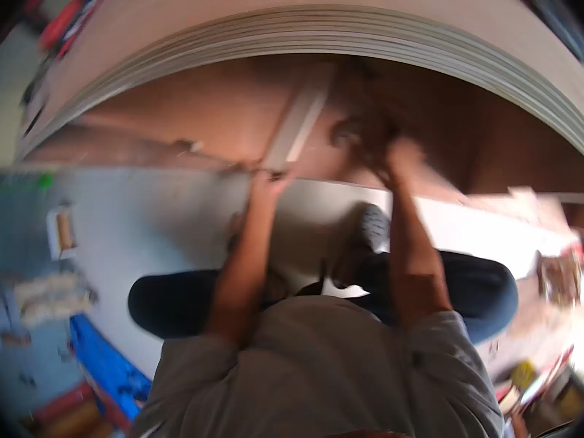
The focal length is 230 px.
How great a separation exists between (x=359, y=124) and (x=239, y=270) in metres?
0.48

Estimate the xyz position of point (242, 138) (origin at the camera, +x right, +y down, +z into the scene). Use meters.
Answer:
(-0.137, -0.222, 0.583)

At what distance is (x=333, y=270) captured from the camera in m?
0.66

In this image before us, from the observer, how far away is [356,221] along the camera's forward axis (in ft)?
2.17

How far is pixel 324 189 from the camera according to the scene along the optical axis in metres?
0.70

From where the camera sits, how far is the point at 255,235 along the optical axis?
443 mm

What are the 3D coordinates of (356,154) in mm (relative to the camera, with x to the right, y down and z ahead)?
(174, -173, 571)

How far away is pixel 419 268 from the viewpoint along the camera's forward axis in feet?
0.97

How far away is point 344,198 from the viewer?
0.68 m

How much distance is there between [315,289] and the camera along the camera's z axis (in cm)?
46.2

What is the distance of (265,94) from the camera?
0.55 metres

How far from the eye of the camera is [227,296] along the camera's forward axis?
35.7 centimetres

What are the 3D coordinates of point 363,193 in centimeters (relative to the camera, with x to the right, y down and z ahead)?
(22.0, -7.8, 66.7)
